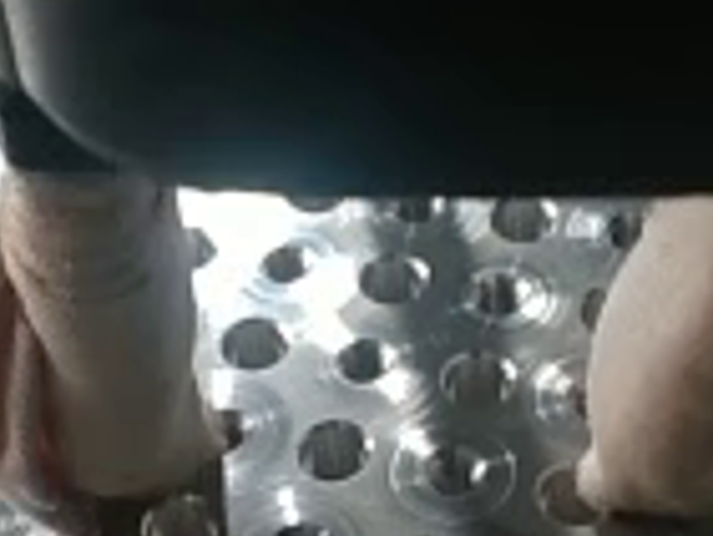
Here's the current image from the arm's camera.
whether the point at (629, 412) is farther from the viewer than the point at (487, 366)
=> no
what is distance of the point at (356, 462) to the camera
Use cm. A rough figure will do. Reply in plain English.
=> That's 18 centimetres.
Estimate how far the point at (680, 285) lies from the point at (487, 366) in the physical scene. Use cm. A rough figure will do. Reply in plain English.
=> About 5 centimetres, straight-line.
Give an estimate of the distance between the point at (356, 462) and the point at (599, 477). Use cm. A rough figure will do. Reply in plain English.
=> Straight line: 3 centimetres.
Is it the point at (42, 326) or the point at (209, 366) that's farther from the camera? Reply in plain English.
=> The point at (209, 366) is further.
